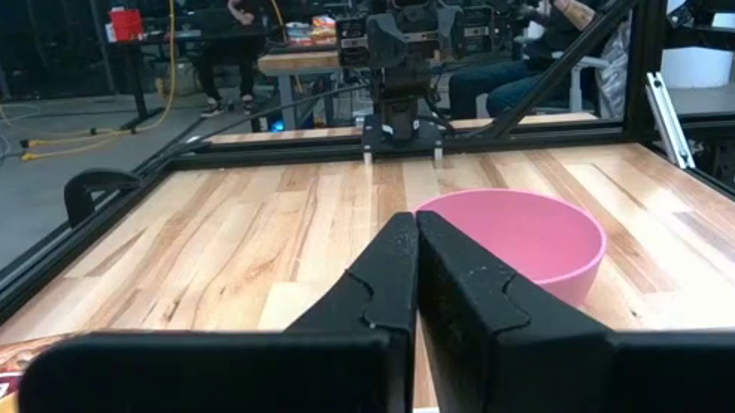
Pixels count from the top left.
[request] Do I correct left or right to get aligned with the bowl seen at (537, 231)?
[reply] right
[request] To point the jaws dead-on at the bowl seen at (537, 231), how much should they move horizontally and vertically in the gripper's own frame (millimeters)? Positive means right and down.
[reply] 126, 150
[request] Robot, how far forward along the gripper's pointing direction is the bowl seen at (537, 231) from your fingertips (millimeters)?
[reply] 264
